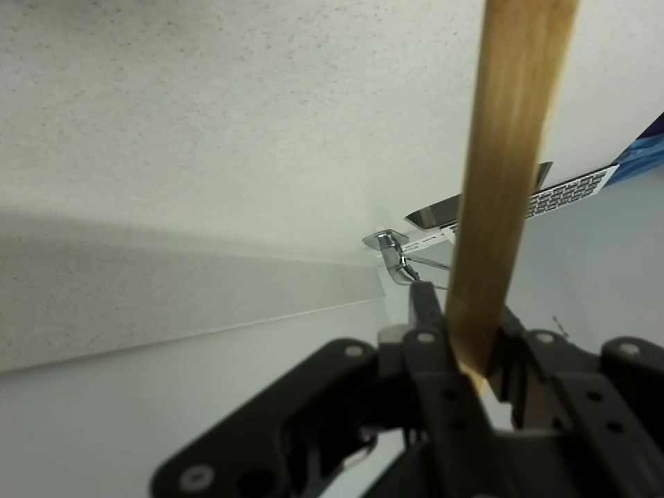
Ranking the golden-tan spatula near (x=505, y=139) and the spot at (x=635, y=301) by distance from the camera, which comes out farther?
The spot at (x=635, y=301)

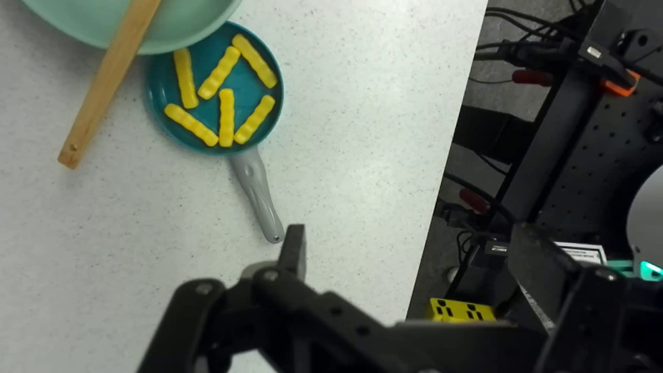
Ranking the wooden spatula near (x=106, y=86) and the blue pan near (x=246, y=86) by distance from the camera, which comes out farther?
The blue pan

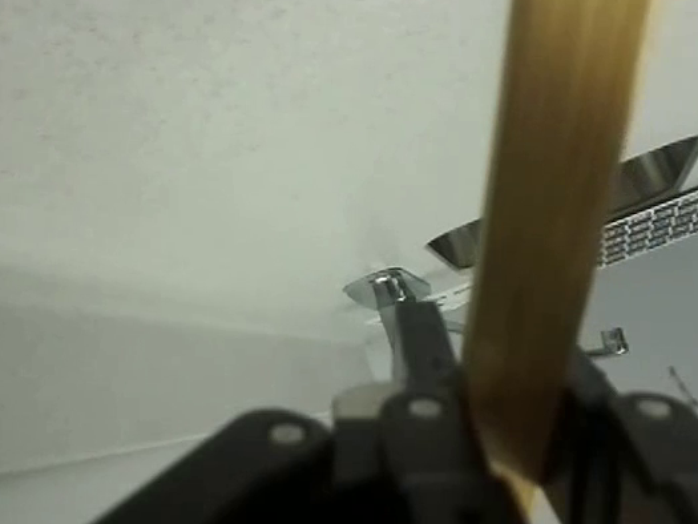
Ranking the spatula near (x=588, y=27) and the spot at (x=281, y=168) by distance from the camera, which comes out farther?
The spot at (x=281, y=168)

